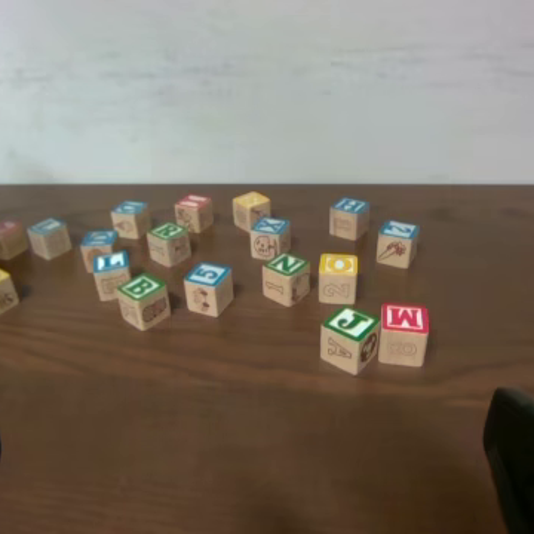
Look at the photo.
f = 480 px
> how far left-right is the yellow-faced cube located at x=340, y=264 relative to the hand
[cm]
Right: 8.7 cm.
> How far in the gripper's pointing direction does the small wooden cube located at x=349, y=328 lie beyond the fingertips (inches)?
Roughly 8.1 in.
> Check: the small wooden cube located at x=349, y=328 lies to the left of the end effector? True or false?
False.
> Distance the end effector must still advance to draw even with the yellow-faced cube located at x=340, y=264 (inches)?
Roughly 11.3 in.
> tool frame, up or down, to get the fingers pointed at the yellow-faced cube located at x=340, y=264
Down.
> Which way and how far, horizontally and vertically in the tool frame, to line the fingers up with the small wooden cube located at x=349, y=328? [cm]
Right: 7.8 cm; down: 10.2 cm.
